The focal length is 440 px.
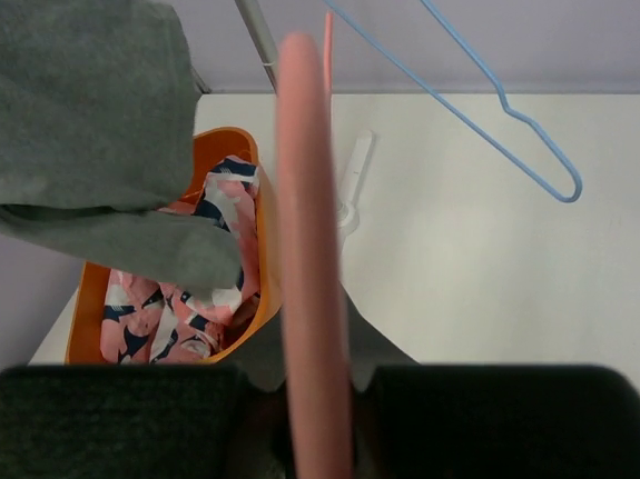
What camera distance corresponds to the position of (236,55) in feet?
3.08

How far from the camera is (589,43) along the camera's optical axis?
0.66 meters

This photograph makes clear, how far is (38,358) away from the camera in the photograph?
2.550 feet

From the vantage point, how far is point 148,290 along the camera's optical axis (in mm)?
616

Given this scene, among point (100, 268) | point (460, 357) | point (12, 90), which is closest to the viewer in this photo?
point (12, 90)

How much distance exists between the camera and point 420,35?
74.5cm

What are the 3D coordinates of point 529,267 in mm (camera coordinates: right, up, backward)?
(285, -38, -589)

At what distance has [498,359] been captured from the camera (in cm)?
54.0

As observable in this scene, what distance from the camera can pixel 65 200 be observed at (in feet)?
1.11

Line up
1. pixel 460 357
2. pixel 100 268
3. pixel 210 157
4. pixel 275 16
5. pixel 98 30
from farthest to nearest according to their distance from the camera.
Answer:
pixel 275 16, pixel 210 157, pixel 100 268, pixel 460 357, pixel 98 30

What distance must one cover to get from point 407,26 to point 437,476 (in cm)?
81.9

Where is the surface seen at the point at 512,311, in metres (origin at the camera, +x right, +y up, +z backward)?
(0.251, -0.095, -0.565)

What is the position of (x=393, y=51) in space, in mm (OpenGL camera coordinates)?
(135, 346, -793)

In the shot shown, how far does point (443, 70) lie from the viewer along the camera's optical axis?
78.9cm

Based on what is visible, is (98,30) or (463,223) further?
(463,223)

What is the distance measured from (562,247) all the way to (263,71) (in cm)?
69.7

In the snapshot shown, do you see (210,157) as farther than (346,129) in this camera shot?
No

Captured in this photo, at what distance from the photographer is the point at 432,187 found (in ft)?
2.31

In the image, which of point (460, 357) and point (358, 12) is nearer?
point (460, 357)

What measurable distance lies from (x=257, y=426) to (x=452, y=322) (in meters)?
0.58

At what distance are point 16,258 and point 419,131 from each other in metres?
0.75

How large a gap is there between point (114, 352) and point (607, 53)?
84.7 centimetres

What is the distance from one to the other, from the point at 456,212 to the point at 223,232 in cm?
36.7
